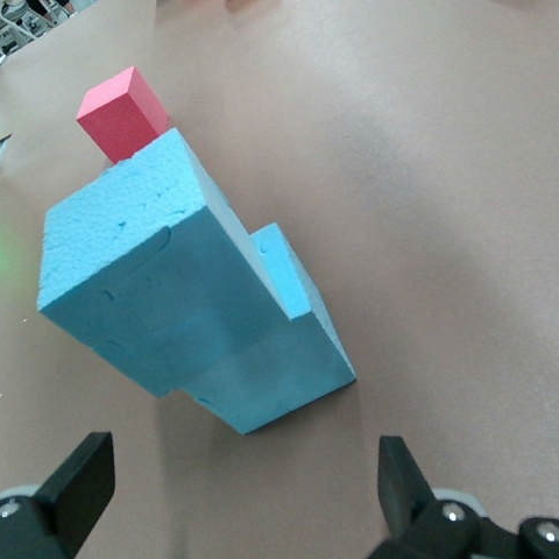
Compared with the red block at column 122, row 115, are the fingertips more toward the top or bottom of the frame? bottom
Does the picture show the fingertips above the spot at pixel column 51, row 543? yes
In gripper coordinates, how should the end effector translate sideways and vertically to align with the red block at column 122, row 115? 13.4 centimetres to the left and 18.4 centimetres up
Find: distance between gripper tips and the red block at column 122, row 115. 36.1 centimetres
